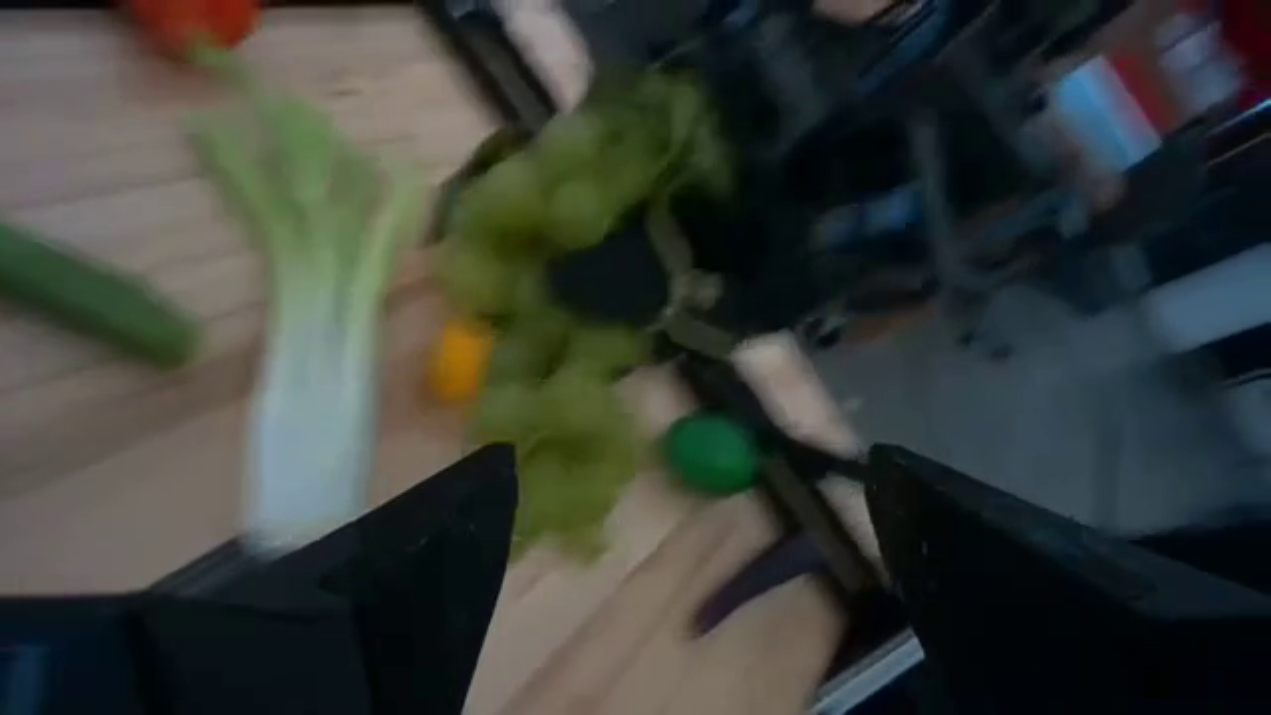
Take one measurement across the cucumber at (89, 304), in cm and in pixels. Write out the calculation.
True span ≈ 3.5 cm
Endpoints: (78, 330), (106, 268)
Apparent span = √((106 − 78)² + (330 − 268)²) = 68 px
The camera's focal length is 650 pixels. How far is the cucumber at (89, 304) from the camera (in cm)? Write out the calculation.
Depth = focal length × true span / apparent span = 650 × 3.5 / 68 = 33.5 cm
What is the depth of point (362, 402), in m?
0.389
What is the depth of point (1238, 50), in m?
2.380
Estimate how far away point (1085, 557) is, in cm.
6.7
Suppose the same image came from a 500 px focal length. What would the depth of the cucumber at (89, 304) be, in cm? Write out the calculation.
Depth = focal length × true span / apparent span = 500 × 3.5 / 68 = 25.7 cm
